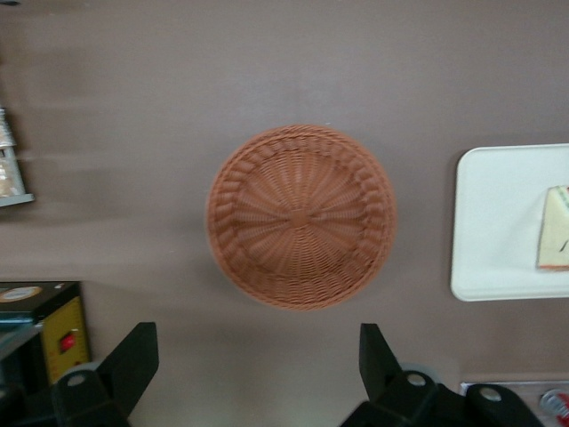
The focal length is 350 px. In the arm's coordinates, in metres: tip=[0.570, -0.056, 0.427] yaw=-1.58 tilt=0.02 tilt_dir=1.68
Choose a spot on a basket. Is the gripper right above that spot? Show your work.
Basket: at (301, 216)
Where the gripper would land: (283, 207)
Offset right in the image: about 0.030 m
Offset up in the image: about -0.016 m
Image right, in the arm's axes = (cos(yaw), sin(yaw)) = (cos(-1.58), sin(-1.58)) = (-0.009, -1.000)
Image up, in the arm's axes = (-sin(yaw), cos(yaw)) = (1.000, -0.009)
Move = offset right * image right + offset up * image up = 0.030 * (-0.009, -1.000) + (-0.016) * (1.000, -0.009) = (-0.016, -0.030) m
New position = tip + move = (0.570, -0.056) + (-0.016, -0.030) = (0.554, -0.086) m
Length of the move = sqrt((-0.016)^2 + (-0.030)^2) = 0.034 m
Lined up (within 0.02 m)? 0.034 >= 0.02, so no
